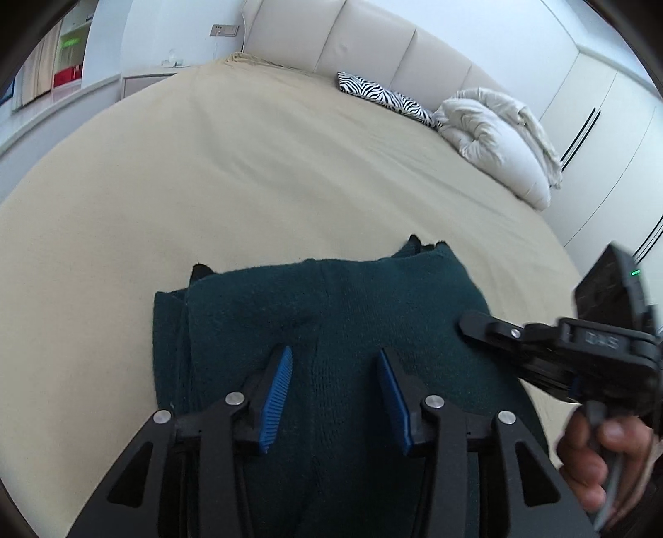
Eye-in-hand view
Checking: how far is the surface at (359, 439) from my camera right now?
Answer: 102 millimeters
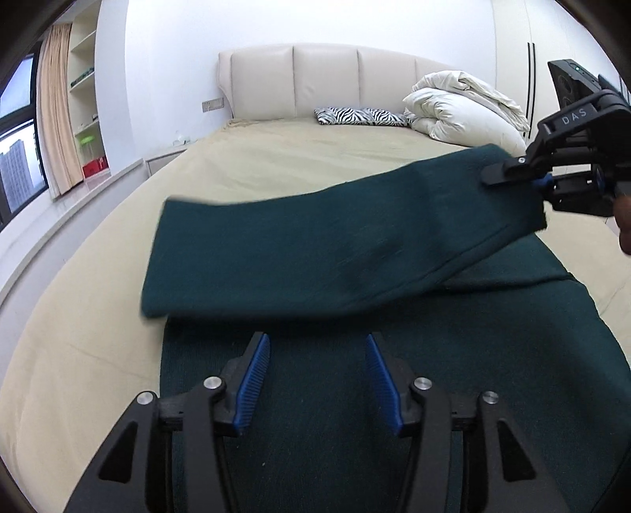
Checking: how far is the surface at (199, 176) from my camera right now?
Answer: 430 millimeters
